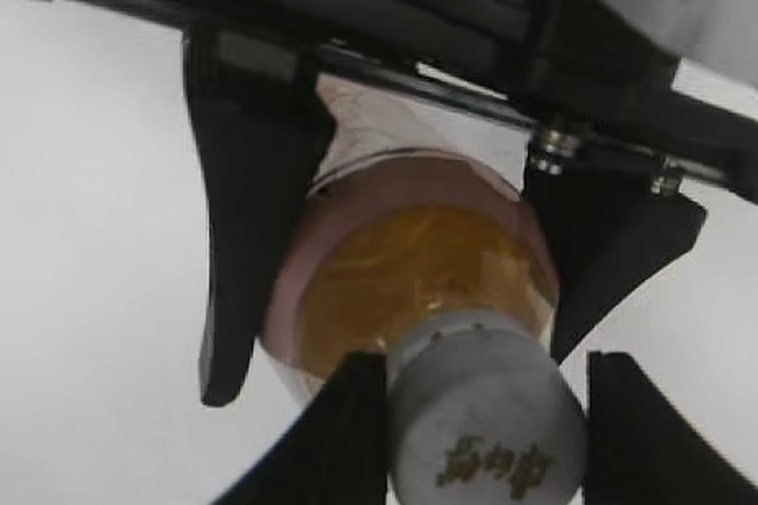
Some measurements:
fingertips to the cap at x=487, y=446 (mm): 13
